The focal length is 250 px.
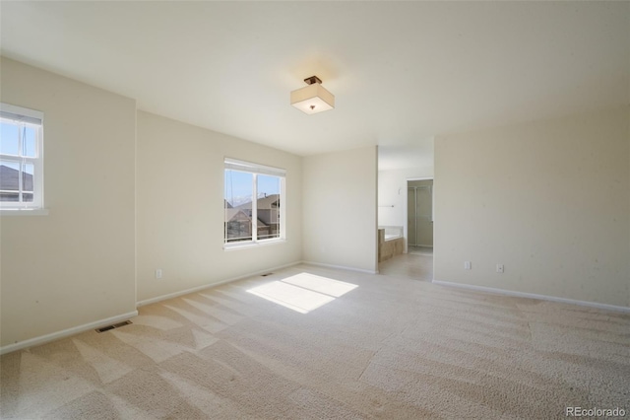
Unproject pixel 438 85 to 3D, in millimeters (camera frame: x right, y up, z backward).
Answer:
(1271, 1281, -2598)

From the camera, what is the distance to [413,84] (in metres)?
2.58

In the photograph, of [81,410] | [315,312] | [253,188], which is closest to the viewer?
[81,410]

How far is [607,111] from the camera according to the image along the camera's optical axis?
10.5 feet

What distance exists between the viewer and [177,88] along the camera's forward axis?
2.68m

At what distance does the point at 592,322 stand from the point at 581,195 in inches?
63.4

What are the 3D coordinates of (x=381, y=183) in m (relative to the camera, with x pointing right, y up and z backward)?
(2.04, 0.80, -7.75)

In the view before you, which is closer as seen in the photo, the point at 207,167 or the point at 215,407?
the point at 215,407

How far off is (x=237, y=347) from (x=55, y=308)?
5.95 feet

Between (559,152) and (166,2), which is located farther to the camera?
(559,152)

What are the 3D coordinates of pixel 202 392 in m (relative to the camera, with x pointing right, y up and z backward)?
(-0.76, -1.24, -1.71)

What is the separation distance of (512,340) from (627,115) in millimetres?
3188

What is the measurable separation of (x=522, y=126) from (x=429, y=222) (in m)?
4.86

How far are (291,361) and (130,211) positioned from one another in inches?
96.6

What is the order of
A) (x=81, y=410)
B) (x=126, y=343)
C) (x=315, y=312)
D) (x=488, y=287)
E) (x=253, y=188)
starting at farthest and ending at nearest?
(x=253, y=188), (x=488, y=287), (x=315, y=312), (x=126, y=343), (x=81, y=410)

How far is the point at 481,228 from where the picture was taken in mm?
3947

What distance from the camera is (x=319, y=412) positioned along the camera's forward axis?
154 cm

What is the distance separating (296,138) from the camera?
4.52m

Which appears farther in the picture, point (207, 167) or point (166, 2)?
point (207, 167)

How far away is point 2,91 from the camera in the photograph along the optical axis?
2168mm

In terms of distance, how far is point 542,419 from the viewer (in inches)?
58.7

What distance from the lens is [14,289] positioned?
7.20ft

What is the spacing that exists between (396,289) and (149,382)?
3283 mm
